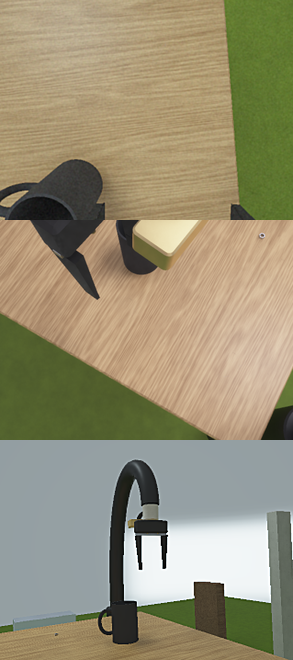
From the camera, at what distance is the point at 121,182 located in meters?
0.330

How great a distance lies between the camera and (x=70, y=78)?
31.8cm

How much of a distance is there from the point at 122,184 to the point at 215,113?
0.156m

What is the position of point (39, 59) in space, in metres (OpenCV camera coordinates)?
(-0.135, -0.065, 0.317)

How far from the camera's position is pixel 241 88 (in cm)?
111.8

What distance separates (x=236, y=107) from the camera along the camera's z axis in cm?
112.8

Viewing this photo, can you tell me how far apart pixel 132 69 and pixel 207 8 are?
0.121 metres

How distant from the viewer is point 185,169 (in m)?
0.324

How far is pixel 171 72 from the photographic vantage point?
1.022 ft

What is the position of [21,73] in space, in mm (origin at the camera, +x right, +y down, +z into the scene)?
(-159, -46, 320)

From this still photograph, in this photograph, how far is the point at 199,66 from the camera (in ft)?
1.014

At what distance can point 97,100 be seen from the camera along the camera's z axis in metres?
0.319

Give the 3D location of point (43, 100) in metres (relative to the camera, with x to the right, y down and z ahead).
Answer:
(-0.133, -0.012, 0.322)

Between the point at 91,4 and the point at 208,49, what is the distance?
0.156 m

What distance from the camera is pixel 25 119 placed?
0.326 m
